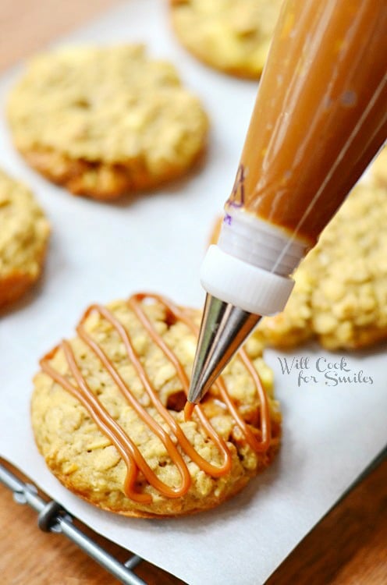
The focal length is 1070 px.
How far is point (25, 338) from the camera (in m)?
0.350
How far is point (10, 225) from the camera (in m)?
0.363
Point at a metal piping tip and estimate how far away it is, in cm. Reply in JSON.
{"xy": [218, 342], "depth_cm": 26.2}
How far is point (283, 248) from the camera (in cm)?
25.0
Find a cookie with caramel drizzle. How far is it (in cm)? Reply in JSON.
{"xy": [144, 413], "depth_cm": 30.6}
